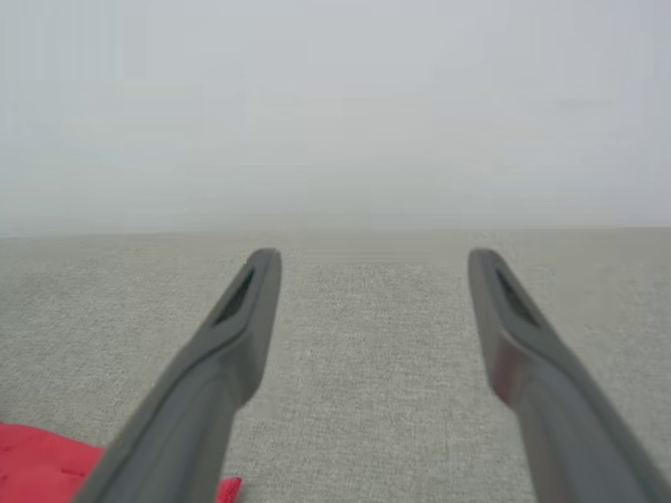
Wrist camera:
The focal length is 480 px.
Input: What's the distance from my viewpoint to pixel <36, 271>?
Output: Approximately 19.1 inches
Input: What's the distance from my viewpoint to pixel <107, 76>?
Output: Approximately 24.5 inches
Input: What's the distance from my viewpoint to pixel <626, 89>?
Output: Approximately 19.4 inches
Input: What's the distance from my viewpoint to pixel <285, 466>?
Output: Approximately 10.0 inches
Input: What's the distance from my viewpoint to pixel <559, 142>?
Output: Approximately 21.2 inches
